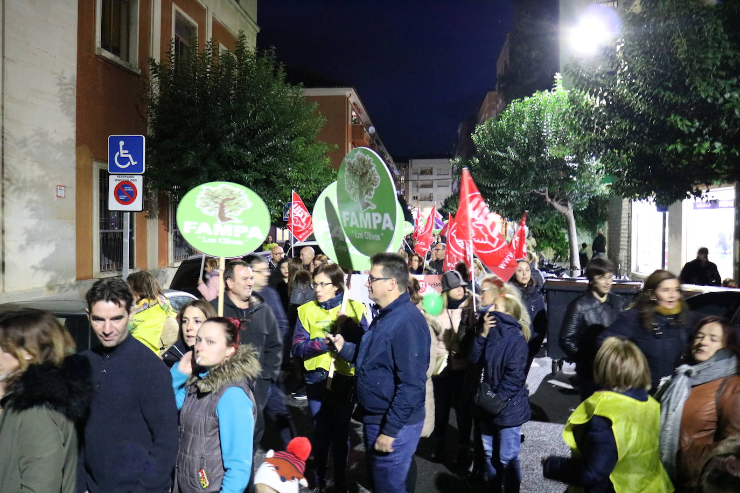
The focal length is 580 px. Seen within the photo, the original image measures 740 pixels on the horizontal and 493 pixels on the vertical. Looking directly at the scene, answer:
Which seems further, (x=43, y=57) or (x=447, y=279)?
(x=43, y=57)

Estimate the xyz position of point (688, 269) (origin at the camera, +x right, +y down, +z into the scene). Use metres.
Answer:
(6.61, 0.49, 11.98)

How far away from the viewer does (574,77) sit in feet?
40.4

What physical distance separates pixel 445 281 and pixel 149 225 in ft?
41.4

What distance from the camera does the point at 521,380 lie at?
166 inches

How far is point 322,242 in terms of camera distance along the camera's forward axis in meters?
4.92

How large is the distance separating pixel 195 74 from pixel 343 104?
32.7 m

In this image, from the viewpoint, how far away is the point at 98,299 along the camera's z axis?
2820 millimetres

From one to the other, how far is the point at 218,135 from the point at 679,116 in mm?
10972

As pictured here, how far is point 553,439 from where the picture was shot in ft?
19.3

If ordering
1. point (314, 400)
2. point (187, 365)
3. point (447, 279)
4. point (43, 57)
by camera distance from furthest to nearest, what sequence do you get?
point (43, 57)
point (447, 279)
point (314, 400)
point (187, 365)

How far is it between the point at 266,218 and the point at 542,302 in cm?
364

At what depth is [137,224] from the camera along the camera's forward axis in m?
15.8

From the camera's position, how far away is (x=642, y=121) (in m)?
10.6

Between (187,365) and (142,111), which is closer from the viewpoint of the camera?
(187,365)

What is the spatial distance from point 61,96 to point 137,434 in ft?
40.2

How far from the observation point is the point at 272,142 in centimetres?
1606

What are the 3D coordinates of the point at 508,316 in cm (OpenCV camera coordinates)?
(104, 52, 432)

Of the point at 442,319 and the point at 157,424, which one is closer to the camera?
the point at 157,424

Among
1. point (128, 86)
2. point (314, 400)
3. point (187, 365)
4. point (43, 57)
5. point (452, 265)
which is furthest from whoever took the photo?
point (128, 86)

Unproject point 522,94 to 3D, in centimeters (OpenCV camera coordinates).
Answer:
(1099, -1099, 4162)

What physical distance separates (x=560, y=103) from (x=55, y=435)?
23.4m

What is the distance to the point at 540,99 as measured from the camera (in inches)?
934
